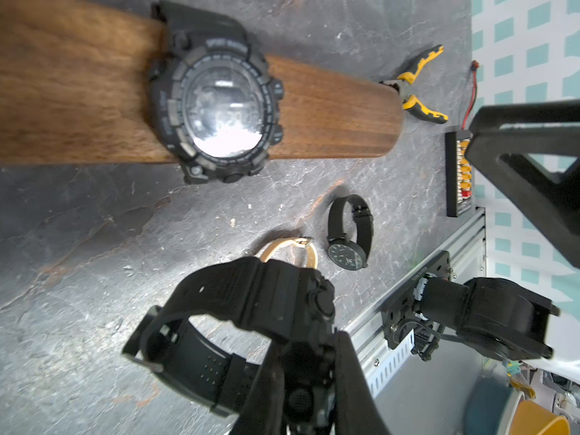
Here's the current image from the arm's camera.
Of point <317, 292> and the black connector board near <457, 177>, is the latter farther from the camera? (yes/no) Yes
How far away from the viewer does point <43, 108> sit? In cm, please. It's roughly 8.0 cm from the lens.
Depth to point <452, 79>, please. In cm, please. I'd say 40.1 cm.
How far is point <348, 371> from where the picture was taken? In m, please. About 0.069 m.
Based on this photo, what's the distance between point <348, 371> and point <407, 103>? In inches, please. Best guess: 12.9 in.
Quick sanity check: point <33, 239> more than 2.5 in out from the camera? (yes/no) Yes
